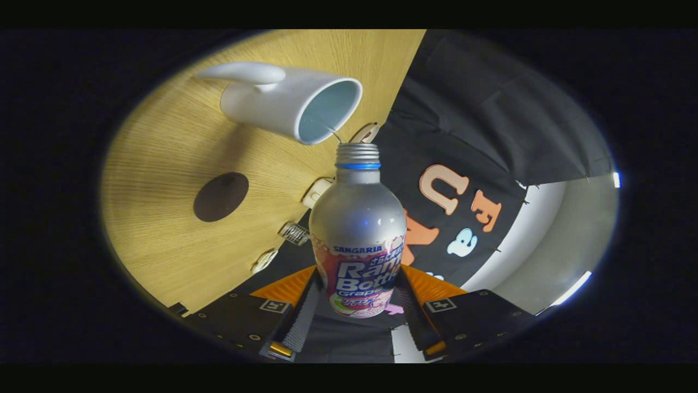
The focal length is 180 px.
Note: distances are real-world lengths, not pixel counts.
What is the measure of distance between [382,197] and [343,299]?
0.094 metres

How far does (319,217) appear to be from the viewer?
0.337 feet

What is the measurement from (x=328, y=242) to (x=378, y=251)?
30 millimetres

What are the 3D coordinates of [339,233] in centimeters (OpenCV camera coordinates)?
(-0.8, 2.2, 9.5)

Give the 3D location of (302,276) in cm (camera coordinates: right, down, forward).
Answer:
(-3.9, 6.7, 11.7)

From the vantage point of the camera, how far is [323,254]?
0.106m

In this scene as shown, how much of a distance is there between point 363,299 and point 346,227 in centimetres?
7.3

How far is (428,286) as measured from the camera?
9.6 cm

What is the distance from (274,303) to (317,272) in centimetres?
6.2

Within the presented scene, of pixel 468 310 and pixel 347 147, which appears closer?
pixel 468 310

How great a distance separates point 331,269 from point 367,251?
3.2 centimetres

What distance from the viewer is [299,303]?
8.2 cm

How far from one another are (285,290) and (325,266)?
3.4cm

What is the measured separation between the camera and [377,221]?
94mm

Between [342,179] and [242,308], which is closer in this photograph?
[242,308]

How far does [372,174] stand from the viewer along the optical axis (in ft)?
0.336

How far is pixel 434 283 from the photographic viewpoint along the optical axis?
9.8 cm

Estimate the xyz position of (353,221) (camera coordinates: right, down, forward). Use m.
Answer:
(-0.001, 0.013, 0.093)

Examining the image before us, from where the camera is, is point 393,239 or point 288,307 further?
point 393,239

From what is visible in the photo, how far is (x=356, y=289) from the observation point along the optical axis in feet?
0.353

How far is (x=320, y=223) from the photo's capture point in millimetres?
101
